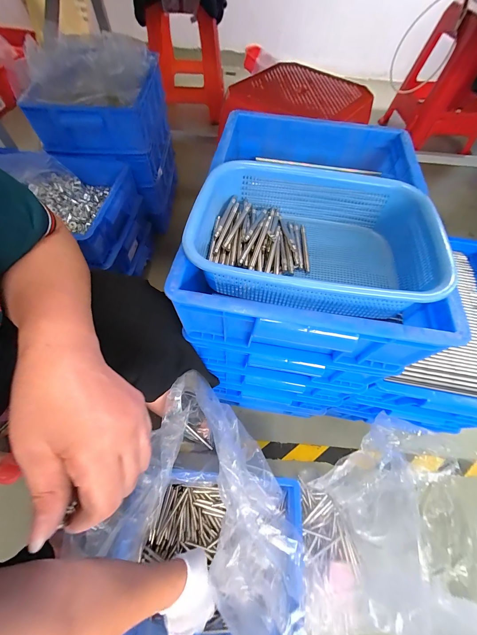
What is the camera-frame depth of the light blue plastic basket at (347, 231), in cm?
32.4
